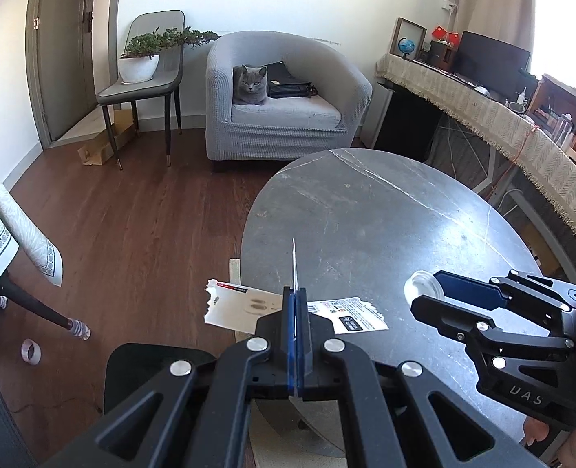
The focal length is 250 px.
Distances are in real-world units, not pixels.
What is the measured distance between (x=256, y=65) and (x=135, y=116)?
2.667ft

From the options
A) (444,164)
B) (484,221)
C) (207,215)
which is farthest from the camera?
(444,164)

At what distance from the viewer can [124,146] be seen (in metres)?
1.254

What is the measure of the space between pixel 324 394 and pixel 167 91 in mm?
1210

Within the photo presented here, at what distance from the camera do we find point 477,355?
0.086 meters

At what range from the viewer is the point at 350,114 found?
990 mm

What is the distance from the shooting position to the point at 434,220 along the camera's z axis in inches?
11.77

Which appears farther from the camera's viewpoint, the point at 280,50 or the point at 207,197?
the point at 280,50

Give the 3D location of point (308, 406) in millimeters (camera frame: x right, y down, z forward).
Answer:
(13, 114, 137)

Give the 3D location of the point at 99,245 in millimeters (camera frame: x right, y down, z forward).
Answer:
(-731, 47, 769)

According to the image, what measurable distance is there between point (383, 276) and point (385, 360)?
8.3 centimetres

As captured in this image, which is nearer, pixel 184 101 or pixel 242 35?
pixel 242 35

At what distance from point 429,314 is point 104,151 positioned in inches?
62.46

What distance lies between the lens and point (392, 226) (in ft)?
0.904

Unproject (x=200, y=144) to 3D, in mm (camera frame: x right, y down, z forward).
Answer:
(-512, -518, 1337)

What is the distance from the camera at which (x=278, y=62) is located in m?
1.160

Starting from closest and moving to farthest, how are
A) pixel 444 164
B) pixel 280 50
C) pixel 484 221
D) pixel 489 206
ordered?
pixel 484 221
pixel 489 206
pixel 280 50
pixel 444 164

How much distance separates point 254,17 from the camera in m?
1.022

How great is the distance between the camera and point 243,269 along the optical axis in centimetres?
20.7

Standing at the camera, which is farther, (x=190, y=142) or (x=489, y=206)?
(x=190, y=142)

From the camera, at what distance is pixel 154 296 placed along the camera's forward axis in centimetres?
69.1

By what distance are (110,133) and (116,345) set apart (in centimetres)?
100.8

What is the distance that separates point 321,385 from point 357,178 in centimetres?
30.7
